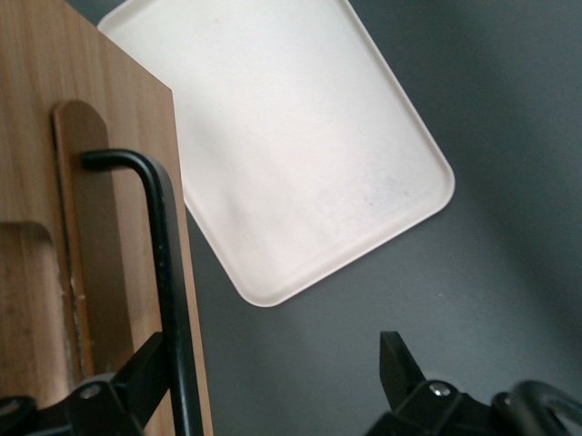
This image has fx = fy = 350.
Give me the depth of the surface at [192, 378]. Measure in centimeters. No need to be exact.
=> Approximately 13 centimeters.
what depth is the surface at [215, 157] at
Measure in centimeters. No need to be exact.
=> 41 centimeters from the camera.
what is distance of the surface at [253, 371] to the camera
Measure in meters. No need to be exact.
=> Depth: 0.42 meters.
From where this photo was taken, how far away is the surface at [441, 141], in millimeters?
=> 390 millimeters or so.
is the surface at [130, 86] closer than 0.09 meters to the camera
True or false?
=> False.
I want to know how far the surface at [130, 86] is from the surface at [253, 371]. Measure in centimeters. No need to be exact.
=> Around 35 centimeters, point to point.
